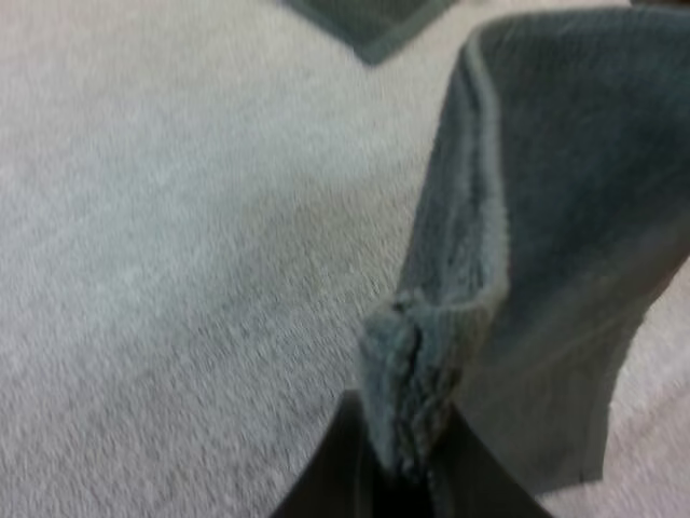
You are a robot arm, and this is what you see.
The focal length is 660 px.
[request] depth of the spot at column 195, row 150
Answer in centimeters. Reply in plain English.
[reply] From where the picture was taken, the spot at column 195, row 150 is about 35.8 centimeters away.
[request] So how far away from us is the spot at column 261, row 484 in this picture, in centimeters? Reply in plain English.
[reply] The spot at column 261, row 484 appears at a camera distance of 34.1 centimeters.
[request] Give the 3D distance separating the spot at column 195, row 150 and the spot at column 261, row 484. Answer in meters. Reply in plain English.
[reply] The distance of the spot at column 195, row 150 from the spot at column 261, row 484 is about 0.181 meters.
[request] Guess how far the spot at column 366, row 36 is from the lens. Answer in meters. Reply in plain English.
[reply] Along the camera's viewing axis, the spot at column 366, row 36 is 0.397 meters out.
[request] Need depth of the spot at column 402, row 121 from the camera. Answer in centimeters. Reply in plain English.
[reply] Measured from the camera, the spot at column 402, row 121 is 39.5 centimeters away.
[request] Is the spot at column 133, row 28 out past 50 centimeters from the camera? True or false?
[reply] false
